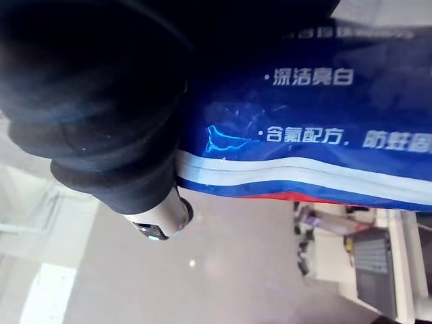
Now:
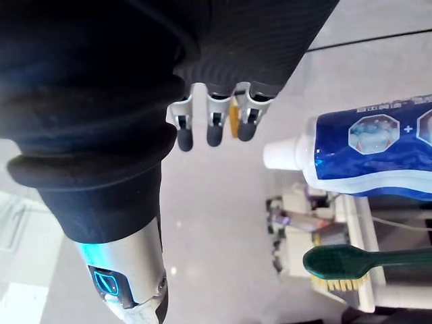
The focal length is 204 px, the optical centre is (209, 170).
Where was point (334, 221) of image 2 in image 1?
[373, 225]
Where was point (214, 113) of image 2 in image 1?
moved
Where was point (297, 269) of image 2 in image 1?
[324, 273]
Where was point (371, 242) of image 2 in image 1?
[416, 252]
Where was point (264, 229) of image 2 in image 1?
[291, 229]
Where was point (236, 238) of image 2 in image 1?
[260, 237]
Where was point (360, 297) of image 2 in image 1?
[398, 308]
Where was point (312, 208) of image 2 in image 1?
[348, 211]
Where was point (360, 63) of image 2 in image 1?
hidden
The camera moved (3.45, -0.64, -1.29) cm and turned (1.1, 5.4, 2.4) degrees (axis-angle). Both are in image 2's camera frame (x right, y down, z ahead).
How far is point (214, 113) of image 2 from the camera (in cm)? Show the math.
Same point in image 1: it moved, so can't triangulate
Depth ~ 16.4 cm
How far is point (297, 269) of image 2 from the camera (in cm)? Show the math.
Same point in image 1: (324, 273)
Lens distortion: small
Corrected for the turn = (324, 273) rotated by (-1.1, -5.4, -2.4) degrees = (305, 269)
Disparity in x = 305 - 297 = 8 px, too small to triangulate
Depth ~ 93.0 cm
